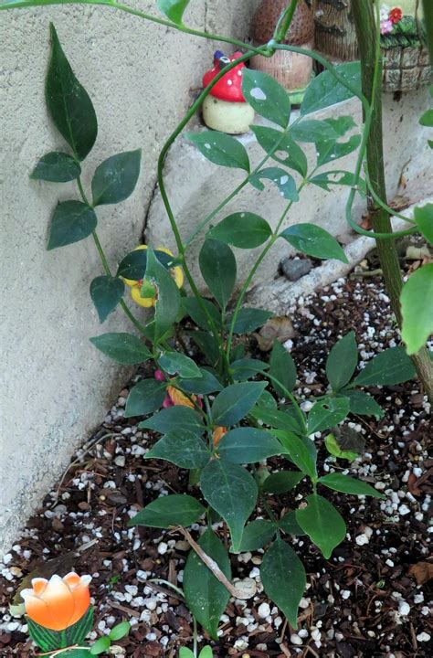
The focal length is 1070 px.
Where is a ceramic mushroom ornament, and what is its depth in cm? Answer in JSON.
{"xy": [227, 98], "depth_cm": 90.0}
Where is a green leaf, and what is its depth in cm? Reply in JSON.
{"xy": [69, 101], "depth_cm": 76.2}
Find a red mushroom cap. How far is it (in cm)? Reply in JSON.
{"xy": [227, 80], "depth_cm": 89.1}
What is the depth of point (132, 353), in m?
0.781
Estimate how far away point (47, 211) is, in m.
0.790
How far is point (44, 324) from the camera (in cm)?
82.0
